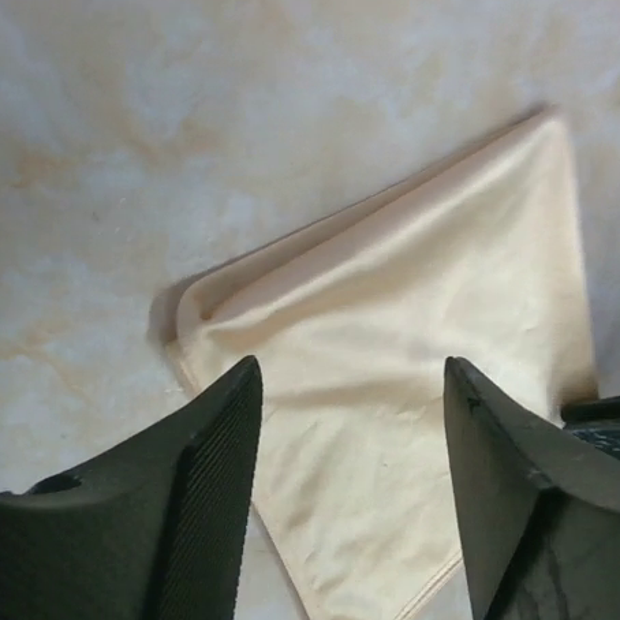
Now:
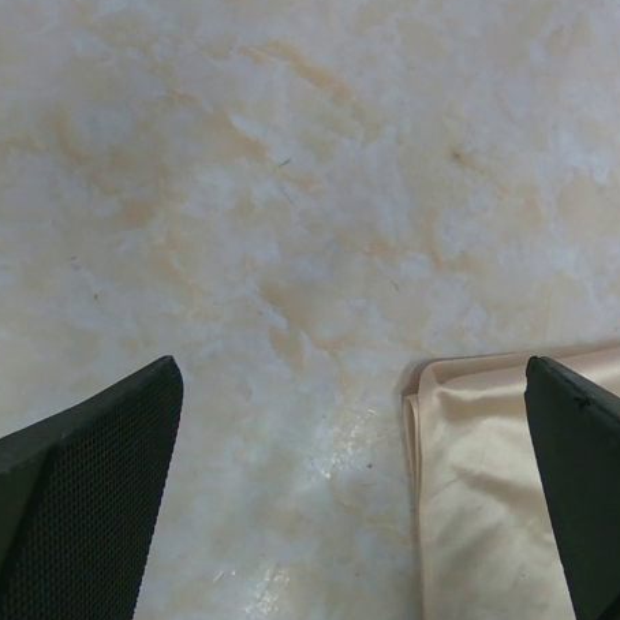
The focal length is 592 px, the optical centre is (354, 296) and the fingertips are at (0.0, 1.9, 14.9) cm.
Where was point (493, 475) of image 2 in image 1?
[321, 386]
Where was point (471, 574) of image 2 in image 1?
[324, 496]
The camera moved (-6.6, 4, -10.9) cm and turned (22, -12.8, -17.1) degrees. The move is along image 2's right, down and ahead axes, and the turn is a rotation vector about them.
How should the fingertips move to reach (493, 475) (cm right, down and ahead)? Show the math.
Same point in image 1: (321, 386)
Lens distortion: small
Corrected for the turn = (321, 386) rotated by (-22, 12.8, 17.1) degrees = (392, 650)
Shift in y = 650 − 475 = 175 px
Pixels from centre = 650 − 296 = 354 px
Depth = (focal length × move down − pixels from centre × move ahead) ÷ shift = (592 × 4 − 354 × (-10.9)) ÷ 175 = (2368 − (-3858.6)) ÷ 175 = 6226.6 ÷ 175 = 35.6 cm
Right of the camera = (x − centre x) × depth ÷ focal length = (493 − 354) × 35.6 ÷ 592 = 8.4 cm
Down from the camera = (y − centre y) × depth ÷ focal length = (475 − 296) × 35.6 ÷ 592 = 10.8 cm
From the fingertips = (right, down, depth) − fingertips = (8.4, 10.8, 35.6) − (0.0, 1.9, 14.9) = (8.4, 8.9, 20.7) cm
Is that point where the fingertips would close? no
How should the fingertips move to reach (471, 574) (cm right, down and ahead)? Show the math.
Same point in image 1: (324, 496)
Lens distortion: small
Corrected for the turn = (324, 496) rotated by (-22, 12.8, 17.1) degrees = (354, 800)
Shift in y = 800 − 574 = 226 px
Pixels from centre = 800 − 296 = 504 px
Depth = (focal length × move down − pixels from centre × move ahead) ÷ shift = (592 × 4 − 504 × (-10.9)) ÷ 226 = (2368 − (-5493.6)) ÷ 226 = 7861.6 ÷ 226 = 34.8 cm
Right of the camera ≈ 7.0 cm
Down from the camera ≈ 16.5 cm
From the fingertips = (right, down, depth) − fingertips = (7.0, 16.5, 34.8) − (0.0, 1.9, 14.9) = (7.0, 14.6, 19.9) cm
Is that point where the fingertips would close? no
